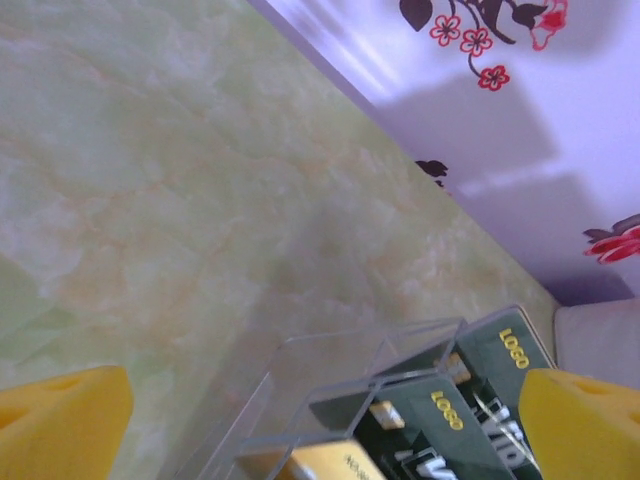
Prompt: How far past the fingertips, in the pointing direction, is the credit cards located at (442, 420)? Answer in centimeters.
Response: 1.1cm

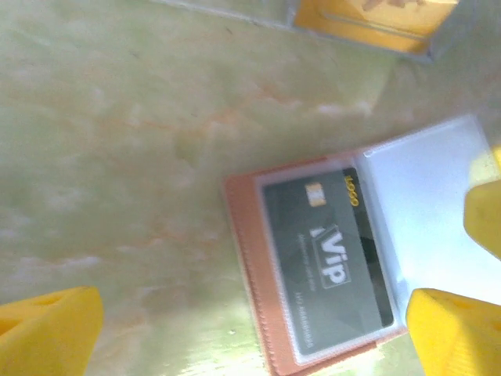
Prompt: How far past the fingertips, in the pointing direction, is the black card marked VIP located at (329, 262)? Answer in centimeters.
Response: 5.1cm

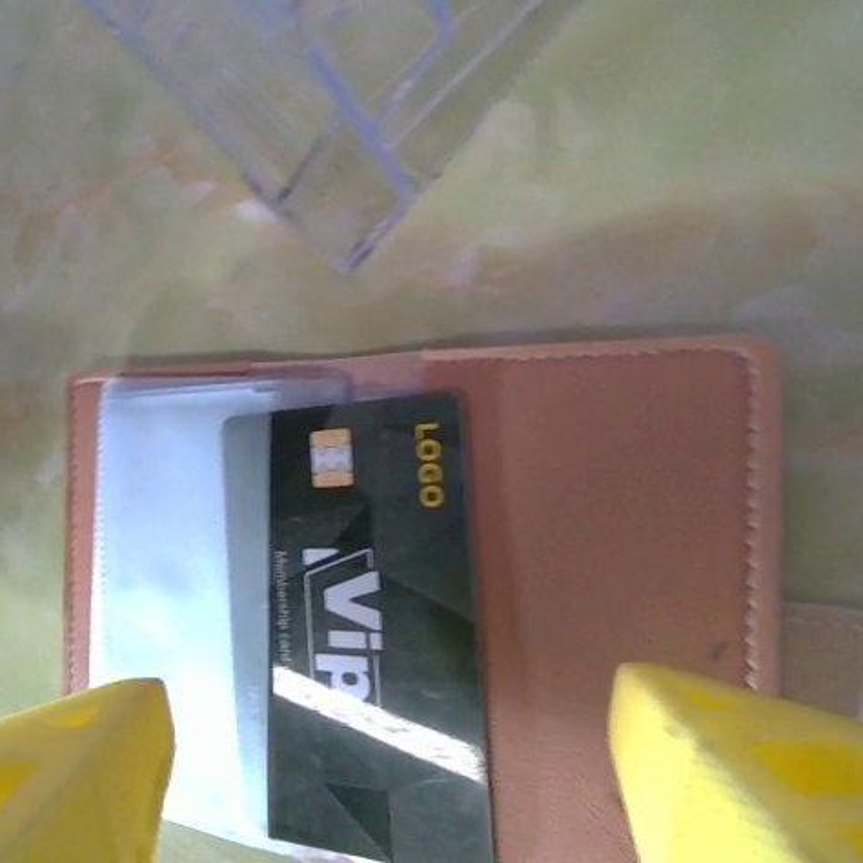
Prompt: How far past the fingertips, in the pointing direction, is the reddish-brown card holder located at (627, 517)? Answer in centimeters.
Response: 3.5cm

